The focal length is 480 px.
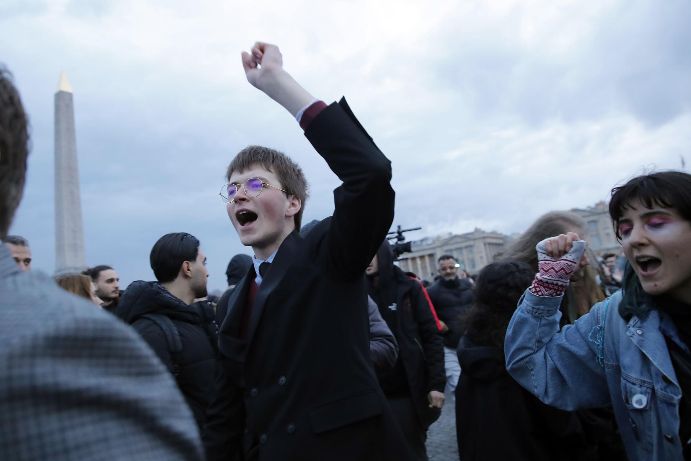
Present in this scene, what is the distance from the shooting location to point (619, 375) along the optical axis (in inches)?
68.6

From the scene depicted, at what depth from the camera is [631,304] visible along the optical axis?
1697mm

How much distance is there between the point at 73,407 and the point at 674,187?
1.88 metres

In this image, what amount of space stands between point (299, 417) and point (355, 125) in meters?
0.94

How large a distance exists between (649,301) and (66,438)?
1.77 m

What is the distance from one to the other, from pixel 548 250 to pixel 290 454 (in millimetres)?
1203

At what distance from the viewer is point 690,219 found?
1644 millimetres

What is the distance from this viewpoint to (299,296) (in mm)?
1609

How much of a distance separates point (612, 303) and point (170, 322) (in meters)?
2.37

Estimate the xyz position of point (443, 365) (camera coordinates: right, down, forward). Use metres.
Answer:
(0.87, 1.20, 4.25)

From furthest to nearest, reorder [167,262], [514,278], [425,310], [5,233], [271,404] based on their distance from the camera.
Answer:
[425,310] > [167,262] > [514,278] > [271,404] > [5,233]

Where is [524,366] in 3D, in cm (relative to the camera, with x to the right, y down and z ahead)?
(72, 54, 190)

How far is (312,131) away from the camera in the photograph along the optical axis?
1.46 metres

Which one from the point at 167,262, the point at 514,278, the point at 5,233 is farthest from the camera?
the point at 167,262

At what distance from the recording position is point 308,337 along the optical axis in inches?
61.4

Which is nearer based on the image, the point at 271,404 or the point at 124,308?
the point at 271,404

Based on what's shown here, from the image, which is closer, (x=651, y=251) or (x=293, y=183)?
(x=651, y=251)

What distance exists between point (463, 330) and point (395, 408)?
51.2 inches

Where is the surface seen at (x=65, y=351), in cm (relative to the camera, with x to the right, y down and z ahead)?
(-37, 16, 63)

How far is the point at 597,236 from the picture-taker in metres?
76.1

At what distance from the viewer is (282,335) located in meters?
1.58

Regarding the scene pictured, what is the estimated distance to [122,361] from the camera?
688mm

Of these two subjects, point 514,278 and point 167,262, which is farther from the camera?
point 167,262
